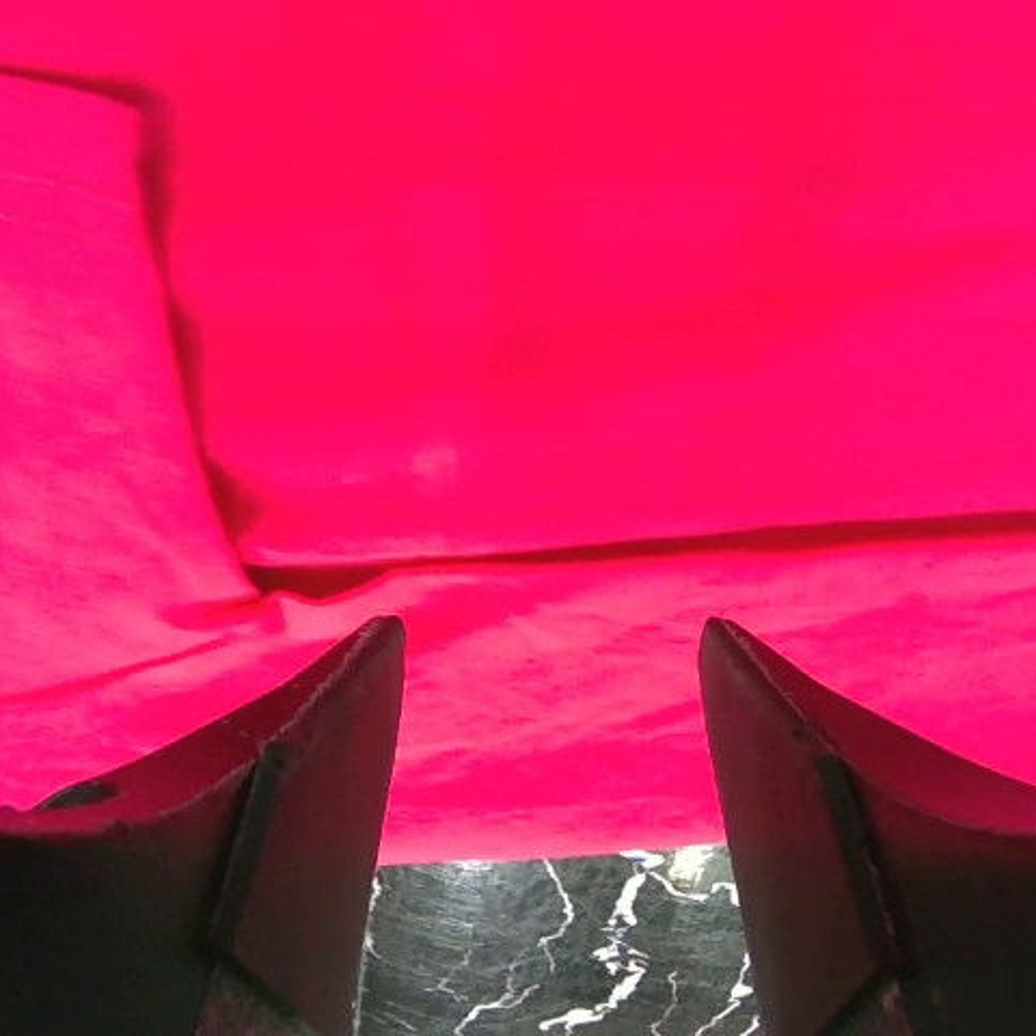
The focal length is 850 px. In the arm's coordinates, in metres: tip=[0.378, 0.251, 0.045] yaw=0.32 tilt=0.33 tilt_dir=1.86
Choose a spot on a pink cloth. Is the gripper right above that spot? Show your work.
Pink cloth: at (812, 322)
Going straight down, the gripper lands at: (548, 551)
Error right in the image ≈ 0.047 m
Error up in the image ≈ 0.048 m
Image right, in the arm's axes = (cos(yaw), sin(yaw)) = (cos(0.32), sin(0.32)) = (0.949, 0.315)
Image up, in the arm's axes = (-sin(yaw), cos(yaw)) = (-0.315, 0.949)
Move = error right · image right + error up · image up = 0.047 · (0.949, 0.315) + 0.048 · (-0.315, 0.949) = (0.029, 0.060) m
New position = tip + move = (0.378, 0.251) + (0.029, 0.060) = (0.407, 0.311) m
Distance to move = √(0.029² + 0.060²) = 0.067 m
Lined up (within 0.02 m)? 0.067 ≥ 0.02, so no
